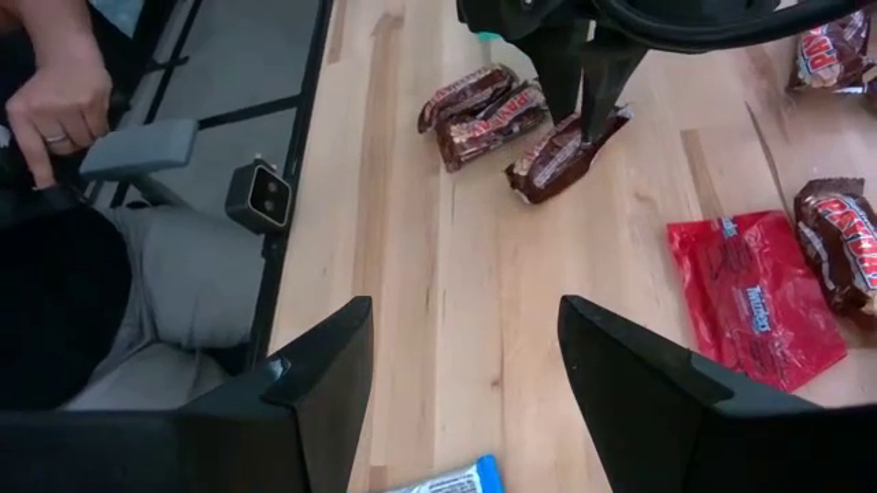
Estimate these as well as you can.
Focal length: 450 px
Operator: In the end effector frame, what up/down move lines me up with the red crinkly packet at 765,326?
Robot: 0.068 meters down
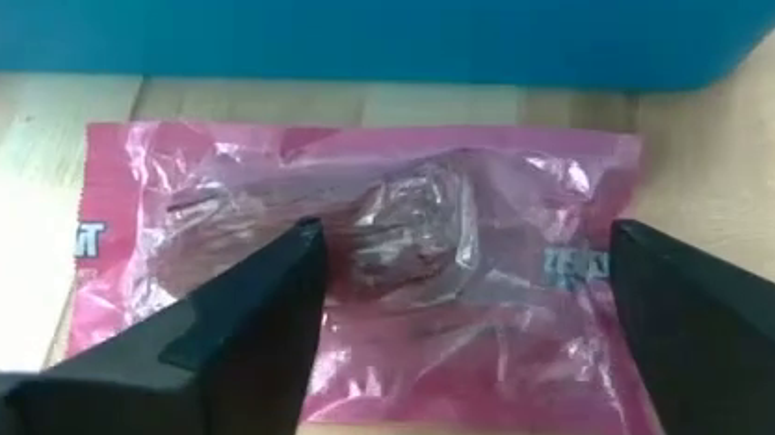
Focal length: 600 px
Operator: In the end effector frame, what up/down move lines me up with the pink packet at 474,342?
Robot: 0.011 meters down
